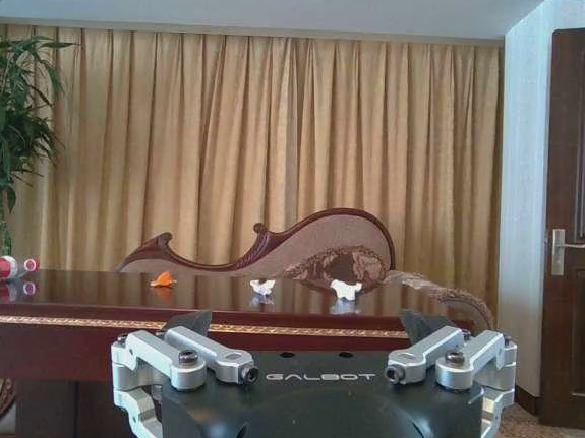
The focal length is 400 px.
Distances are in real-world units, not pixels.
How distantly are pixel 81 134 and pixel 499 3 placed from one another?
9.330 ft

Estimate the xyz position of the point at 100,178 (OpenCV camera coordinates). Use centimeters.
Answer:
(-140.8, -29.8, 289.2)

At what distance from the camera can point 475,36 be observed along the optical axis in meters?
2.73

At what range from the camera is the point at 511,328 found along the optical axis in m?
2.34

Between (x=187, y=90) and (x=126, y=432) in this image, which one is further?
(x=187, y=90)

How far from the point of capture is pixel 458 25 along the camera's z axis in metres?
2.57

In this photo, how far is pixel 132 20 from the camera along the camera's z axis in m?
2.70

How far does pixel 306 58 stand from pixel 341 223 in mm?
1386

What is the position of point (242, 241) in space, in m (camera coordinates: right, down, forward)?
(-0.366, 0.166, 2.929)

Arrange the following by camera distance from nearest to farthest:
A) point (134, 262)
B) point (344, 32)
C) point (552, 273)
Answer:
point (552, 273) → point (134, 262) → point (344, 32)

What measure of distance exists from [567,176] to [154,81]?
8.833 feet

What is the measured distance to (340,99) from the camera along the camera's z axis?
2.98 meters

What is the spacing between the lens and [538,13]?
2.25 metres

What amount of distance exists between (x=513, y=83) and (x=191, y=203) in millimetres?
2255

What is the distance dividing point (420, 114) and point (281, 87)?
1.05 m

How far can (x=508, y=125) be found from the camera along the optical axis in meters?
2.52

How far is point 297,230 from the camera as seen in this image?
94.58 inches

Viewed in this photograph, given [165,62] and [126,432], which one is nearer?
[126,432]

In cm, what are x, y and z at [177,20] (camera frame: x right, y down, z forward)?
(-77.3, -133.6, 267.3)

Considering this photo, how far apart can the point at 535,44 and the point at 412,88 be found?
870mm

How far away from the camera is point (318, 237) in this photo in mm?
2340

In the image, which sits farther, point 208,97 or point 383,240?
point 208,97

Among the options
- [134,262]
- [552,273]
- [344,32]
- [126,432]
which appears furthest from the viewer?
[344,32]
